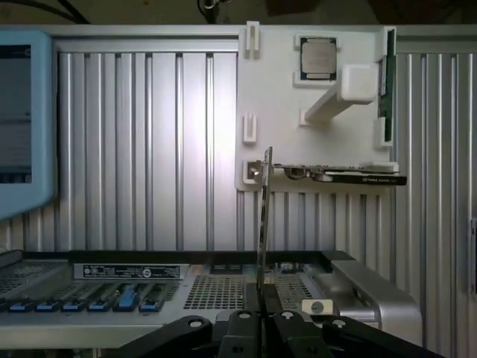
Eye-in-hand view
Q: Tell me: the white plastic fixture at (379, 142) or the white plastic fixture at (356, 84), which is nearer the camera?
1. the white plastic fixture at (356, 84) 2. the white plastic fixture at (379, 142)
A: 1
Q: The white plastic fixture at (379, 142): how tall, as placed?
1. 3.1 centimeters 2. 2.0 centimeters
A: 1
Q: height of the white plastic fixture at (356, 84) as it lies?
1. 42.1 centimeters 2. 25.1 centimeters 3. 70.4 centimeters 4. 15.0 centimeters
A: 4
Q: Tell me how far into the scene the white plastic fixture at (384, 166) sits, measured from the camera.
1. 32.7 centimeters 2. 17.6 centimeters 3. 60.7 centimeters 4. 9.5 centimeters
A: 1
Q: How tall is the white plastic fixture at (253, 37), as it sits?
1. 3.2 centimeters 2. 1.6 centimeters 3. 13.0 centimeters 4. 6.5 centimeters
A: 1
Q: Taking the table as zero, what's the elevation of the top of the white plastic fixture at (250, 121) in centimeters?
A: 2.7 centimeters
